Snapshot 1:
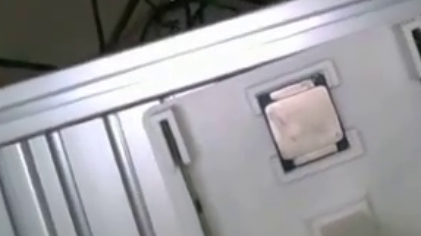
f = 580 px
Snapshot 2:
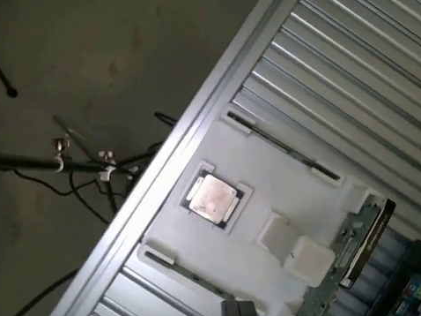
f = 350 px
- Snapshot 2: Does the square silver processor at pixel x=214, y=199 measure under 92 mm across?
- Yes.
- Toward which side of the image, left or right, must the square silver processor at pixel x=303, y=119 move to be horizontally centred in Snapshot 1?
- Left.
